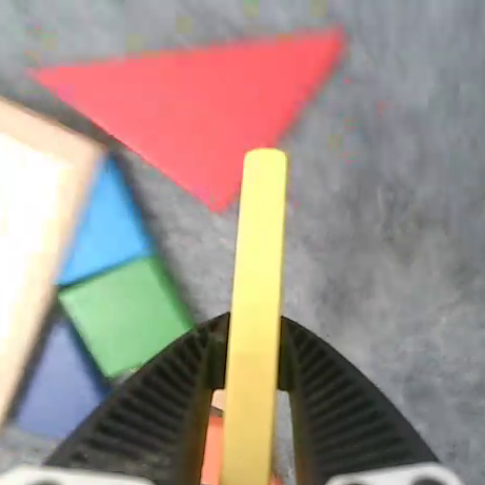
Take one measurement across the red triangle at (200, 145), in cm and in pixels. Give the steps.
Real size: about 4.9 cm
Edges: (188, 50), (209, 207)
Size in pixels = sqrt((209 - 188)^2 + (207 - 50)^2) = 158 px
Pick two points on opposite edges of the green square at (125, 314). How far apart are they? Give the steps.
Real size: about 3.7 cm
Edges: (82, 338), (175, 289)
Size in pixels = sqrt((175 - 82)^2 + (338 - 289)^2) = 105 px
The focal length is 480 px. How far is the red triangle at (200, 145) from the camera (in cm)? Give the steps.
Depth = focal length * real size / size in pixels = 480 * 4.9 / 158 = 14.9 cm
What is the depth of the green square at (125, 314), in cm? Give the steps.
Depth = focal length * real size / size in pixels = 480 * 3.7 / 105 = 16.9 cm
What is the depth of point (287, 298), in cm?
17.8
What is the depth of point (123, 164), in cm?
16.2
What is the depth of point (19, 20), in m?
0.149
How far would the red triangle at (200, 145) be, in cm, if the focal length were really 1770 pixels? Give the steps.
Depth = focal length * real size / size in pixels = 1770 * 4.9 / 158 = 54.9 cm
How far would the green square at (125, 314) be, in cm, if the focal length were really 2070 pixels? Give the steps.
Depth = focal length * real size / size in pixels = 2070 * 3.7 / 105 = 72.9 cm
